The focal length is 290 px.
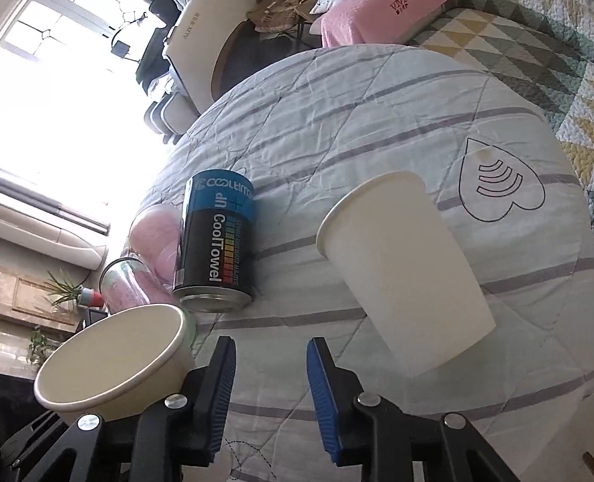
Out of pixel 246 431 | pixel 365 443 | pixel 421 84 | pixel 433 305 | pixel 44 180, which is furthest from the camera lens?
pixel 44 180

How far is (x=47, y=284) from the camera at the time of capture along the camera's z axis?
1.736 metres

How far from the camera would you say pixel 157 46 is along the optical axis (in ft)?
5.222

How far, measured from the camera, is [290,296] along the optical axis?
0.716 ft

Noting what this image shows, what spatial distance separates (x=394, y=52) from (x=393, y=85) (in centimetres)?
6.5

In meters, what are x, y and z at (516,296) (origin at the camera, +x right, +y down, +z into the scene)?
(0.128, 0.027, 0.133)

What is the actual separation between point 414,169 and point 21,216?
2.675 metres

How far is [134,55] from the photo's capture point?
62.10 inches

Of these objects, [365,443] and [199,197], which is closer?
[365,443]

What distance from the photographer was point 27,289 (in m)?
1.525

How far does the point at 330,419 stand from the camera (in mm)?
73

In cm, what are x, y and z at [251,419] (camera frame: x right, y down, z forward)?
(-3.2, 13.5, 19.3)

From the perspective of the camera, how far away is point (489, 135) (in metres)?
0.174

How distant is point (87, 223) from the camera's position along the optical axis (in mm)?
2244

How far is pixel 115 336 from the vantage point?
0.402ft

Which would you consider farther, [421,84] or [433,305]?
[421,84]

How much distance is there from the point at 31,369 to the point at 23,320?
0.360 metres

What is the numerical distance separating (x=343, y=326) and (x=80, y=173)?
3021mm

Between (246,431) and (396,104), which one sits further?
(396,104)

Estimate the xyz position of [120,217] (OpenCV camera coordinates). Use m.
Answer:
(-1.595, -0.253, 2.336)

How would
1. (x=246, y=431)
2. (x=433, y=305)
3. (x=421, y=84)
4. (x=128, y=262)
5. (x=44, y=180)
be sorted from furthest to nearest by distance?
(x=44, y=180) → (x=128, y=262) → (x=421, y=84) → (x=246, y=431) → (x=433, y=305)

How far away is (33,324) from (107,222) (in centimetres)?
130.7
